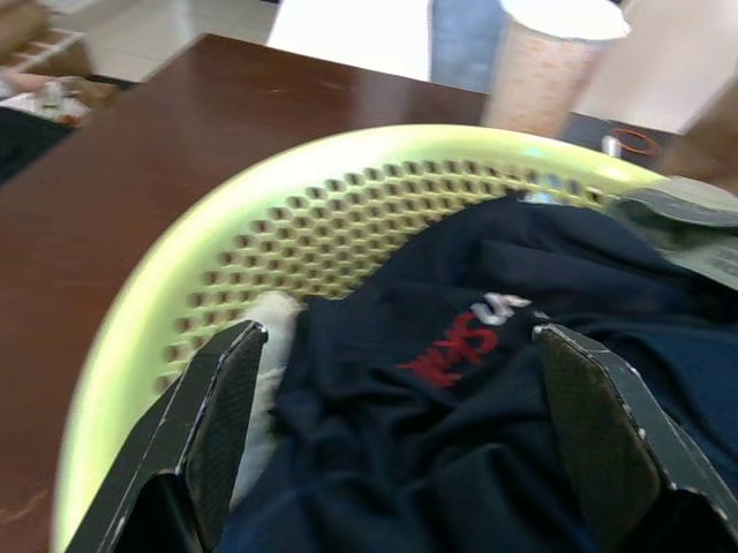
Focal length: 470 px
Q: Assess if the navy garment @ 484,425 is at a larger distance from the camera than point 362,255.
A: nope
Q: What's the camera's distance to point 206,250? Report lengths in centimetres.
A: around 19.4cm
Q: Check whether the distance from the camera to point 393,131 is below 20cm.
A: nope
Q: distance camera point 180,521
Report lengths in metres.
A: around 0.069m
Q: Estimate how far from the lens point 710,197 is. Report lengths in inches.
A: around 8.9in
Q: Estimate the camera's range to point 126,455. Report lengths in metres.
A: around 0.068m
